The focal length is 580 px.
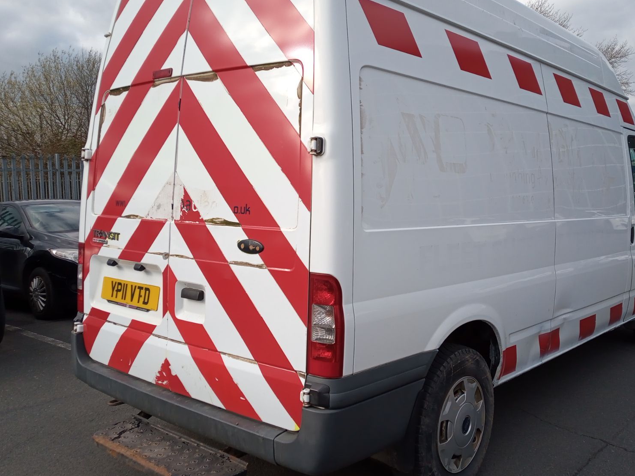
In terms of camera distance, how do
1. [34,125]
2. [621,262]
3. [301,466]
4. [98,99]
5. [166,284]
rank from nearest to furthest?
[301,466] < [166,284] < [98,99] < [621,262] < [34,125]

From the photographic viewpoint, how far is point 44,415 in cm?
425

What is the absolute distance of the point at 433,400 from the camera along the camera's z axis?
2.82 meters

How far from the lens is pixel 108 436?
10.1 feet

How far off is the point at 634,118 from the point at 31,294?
7098 millimetres

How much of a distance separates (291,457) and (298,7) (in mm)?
1925

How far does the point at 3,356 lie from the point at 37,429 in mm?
2074

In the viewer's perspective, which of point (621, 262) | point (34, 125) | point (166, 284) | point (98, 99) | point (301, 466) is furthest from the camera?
point (34, 125)

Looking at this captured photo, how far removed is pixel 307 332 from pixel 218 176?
88 cm

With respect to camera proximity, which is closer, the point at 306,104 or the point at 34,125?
the point at 306,104

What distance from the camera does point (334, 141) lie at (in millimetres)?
2381

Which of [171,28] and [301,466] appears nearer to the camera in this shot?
[301,466]

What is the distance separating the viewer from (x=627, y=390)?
462 cm

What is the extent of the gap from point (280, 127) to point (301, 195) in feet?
1.10

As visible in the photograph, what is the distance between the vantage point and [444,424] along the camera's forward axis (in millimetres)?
2959

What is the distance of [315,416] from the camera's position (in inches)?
94.4

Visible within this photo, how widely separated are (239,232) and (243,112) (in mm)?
558

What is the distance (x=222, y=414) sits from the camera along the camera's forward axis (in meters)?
2.75

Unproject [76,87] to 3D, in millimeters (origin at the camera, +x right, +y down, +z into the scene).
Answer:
(-8474, -5311, 20904)

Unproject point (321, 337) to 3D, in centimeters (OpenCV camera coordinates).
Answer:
(2, 42, 243)

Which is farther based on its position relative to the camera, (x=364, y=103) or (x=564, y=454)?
(x=564, y=454)

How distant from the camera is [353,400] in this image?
2447 mm

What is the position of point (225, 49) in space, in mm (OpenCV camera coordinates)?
(-440, -911, 2804)
